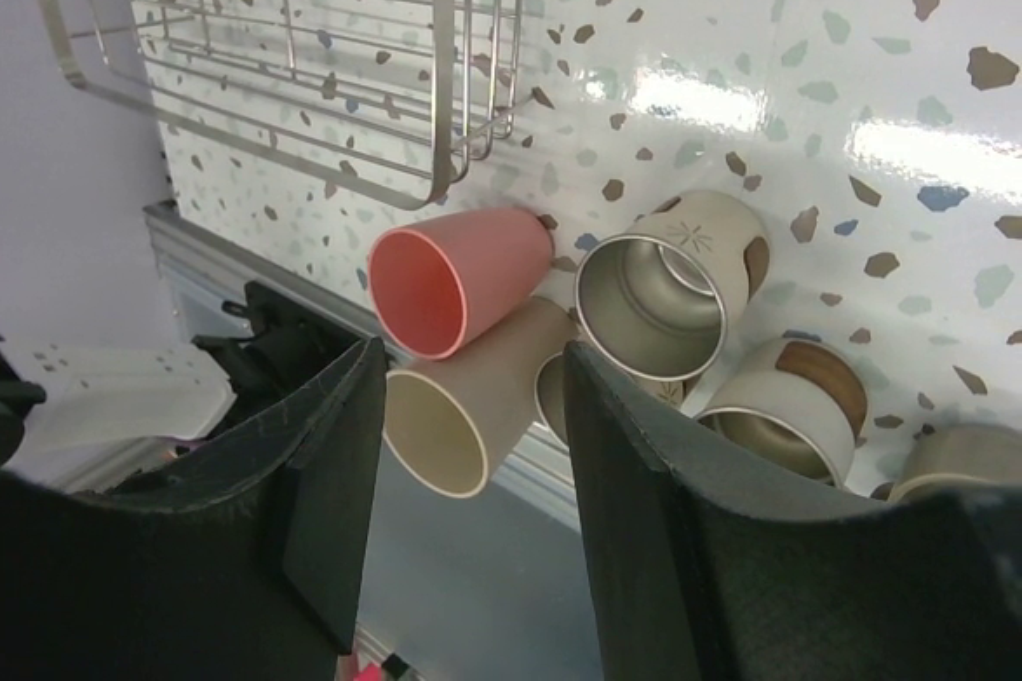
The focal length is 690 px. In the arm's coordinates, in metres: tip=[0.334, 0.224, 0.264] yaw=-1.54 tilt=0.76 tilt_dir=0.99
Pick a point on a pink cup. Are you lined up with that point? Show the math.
Pink cup: pixel (467, 272)
Going straight down, the gripper lands at: (798, 121)
Offset right in the image ≈ -0.130 m
Offset up in the image ≈ -0.083 m
Image right, in the arm's axes = (cos(yaw), sin(yaw)) = (cos(-1.54), sin(-1.54)) = (0.031, -1.000)
Image up, in the arm's axes = (-sin(yaw), cos(yaw)) = (1.000, 0.031)
Move = offset right × image right + offset up × image up = -0.130 × (0.031, -1.000) + (-0.083) × (1.000, 0.031) = (-0.087, 0.127) m
Target = tip + move = (0.334, 0.224) + (-0.087, 0.127) = (0.247, 0.351) m
Distance to move = √((-0.087)² + 0.127²) = 0.154 m
Lined up (within 0.02 m)? 0.154 ≥ 0.02, so no
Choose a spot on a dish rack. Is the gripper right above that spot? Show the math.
Dish rack: pixel (322, 23)
Going straight down, the gripper lands at: (798, 121)
Offset right in the image ≈ -0.336 m
Offset up in the image ≈ 0.021 m
Image right, in the arm's axes = (cos(yaw), sin(yaw)) = (cos(-1.54), sin(-1.54)) = (0.031, -1.000)
Image up, in the arm's axes = (-sin(yaw), cos(yaw)) = (1.000, 0.031)
Move = offset right × image right + offset up × image up = -0.336 × (0.031, -1.000) + 0.021 × (1.000, 0.031) = (0.011, 0.337) m
Target = tip + move = (0.334, 0.224) + (0.011, 0.337) = (0.345, 0.561) m
Distance to move = √(0.011² + 0.337²) = 0.337 m
Lined up (within 0.02 m)? 0.337 ≥ 0.02, so no
